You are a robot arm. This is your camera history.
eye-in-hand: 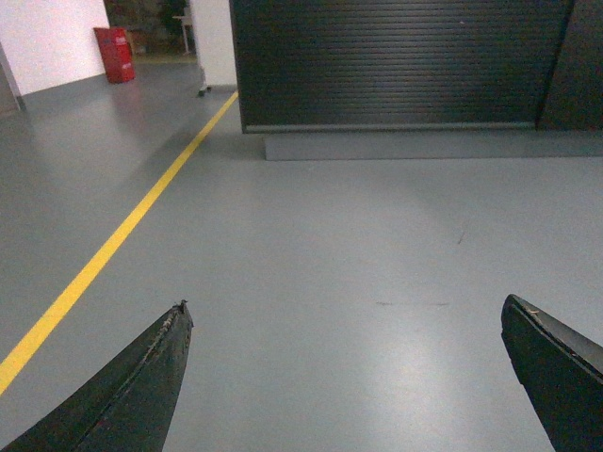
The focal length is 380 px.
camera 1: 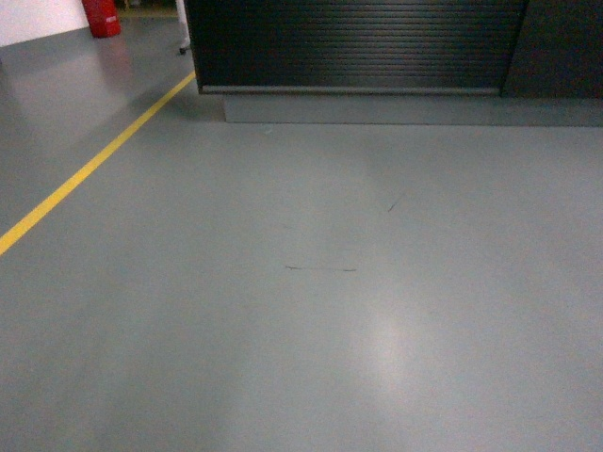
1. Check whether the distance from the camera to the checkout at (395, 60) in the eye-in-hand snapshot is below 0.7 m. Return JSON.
{"answer": false}
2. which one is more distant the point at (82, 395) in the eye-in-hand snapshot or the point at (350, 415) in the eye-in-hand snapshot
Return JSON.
{"answer": "point at (350, 415) in the eye-in-hand snapshot"}
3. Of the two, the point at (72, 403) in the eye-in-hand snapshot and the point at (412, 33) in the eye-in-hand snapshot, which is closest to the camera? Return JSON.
{"answer": "point at (72, 403) in the eye-in-hand snapshot"}
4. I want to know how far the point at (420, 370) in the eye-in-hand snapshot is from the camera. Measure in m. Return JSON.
{"answer_m": 0.762}
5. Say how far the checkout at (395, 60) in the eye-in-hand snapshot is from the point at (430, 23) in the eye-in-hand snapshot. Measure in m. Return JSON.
{"answer_m": 0.189}
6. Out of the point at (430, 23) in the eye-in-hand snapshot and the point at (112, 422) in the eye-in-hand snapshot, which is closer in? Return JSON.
{"answer": "point at (112, 422) in the eye-in-hand snapshot"}
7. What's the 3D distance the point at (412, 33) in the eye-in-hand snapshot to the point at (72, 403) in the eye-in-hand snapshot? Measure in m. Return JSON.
{"answer_m": 1.797}
